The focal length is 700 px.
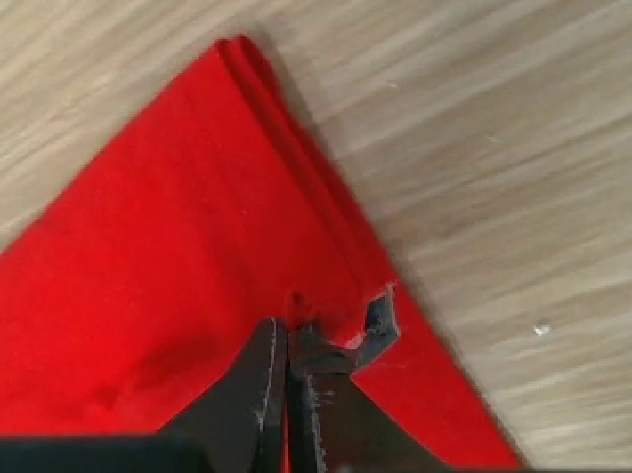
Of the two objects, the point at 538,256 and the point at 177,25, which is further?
the point at 177,25

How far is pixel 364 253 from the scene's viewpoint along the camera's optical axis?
17.5cm

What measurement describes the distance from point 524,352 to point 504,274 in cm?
2.0

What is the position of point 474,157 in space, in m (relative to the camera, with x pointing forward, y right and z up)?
(0.162, 0.037, 0.018)

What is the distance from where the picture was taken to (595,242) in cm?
15.6

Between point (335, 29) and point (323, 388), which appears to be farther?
point (335, 29)

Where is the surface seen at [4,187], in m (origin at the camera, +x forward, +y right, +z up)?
(0.226, -0.102, 0.016)

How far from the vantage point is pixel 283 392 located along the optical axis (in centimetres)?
10.3

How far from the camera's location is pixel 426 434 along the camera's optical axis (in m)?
0.180

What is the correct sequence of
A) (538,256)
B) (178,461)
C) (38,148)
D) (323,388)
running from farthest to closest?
(38,148)
(538,256)
(323,388)
(178,461)

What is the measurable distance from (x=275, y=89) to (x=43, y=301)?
10.9cm

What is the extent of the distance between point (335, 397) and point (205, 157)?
10.2cm

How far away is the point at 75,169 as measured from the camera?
0.212 m

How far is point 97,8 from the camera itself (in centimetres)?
19.4

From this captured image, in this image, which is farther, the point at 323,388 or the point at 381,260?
the point at 381,260

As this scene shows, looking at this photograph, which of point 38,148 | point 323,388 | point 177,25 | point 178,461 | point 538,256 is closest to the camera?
point 178,461

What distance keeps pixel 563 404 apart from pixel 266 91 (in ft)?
0.347

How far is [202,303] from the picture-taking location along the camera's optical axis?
7.77 inches

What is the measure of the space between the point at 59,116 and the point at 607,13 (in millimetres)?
152

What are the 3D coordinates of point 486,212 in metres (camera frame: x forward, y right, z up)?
(0.164, 0.040, 0.006)

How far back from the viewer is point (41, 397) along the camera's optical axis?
240 mm

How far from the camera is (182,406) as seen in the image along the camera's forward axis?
0.213 metres
